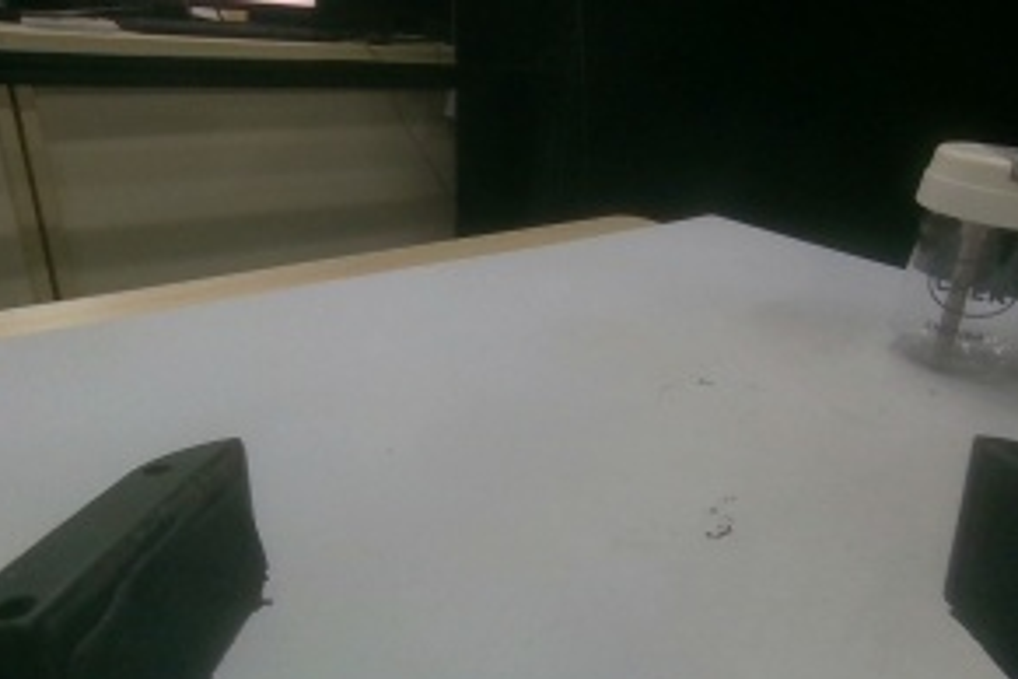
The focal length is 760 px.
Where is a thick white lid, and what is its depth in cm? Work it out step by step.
Position in the image: (1009, 187)
Edge pixels: (1007, 225), (1016, 149)
Apparent size = sqrt((1016 - 1007)^2 + (225 - 149)^2) = 77 px
Real size ≈ 3.7 cm
Distance = focal length * real size / apparent size = 760 * 3.7 / 77 = 36.5 cm
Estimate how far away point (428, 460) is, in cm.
30.2
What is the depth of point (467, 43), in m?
1.556
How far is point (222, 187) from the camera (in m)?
1.509
